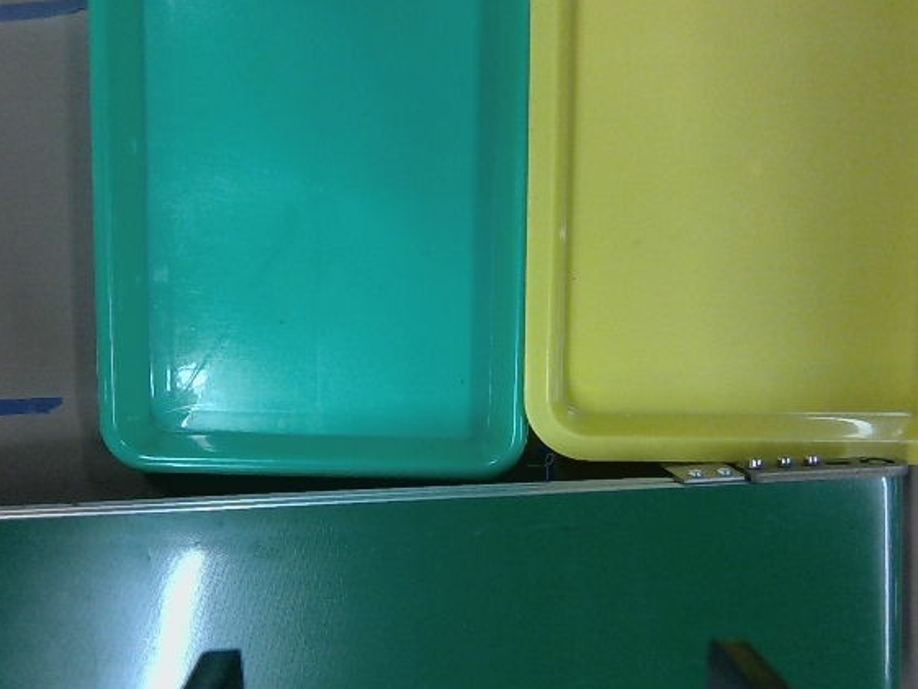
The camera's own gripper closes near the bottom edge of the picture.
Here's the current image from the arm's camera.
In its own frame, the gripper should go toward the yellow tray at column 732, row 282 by 17 cm to the right and 9 cm up.
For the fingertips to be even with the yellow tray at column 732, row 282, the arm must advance 30 cm.
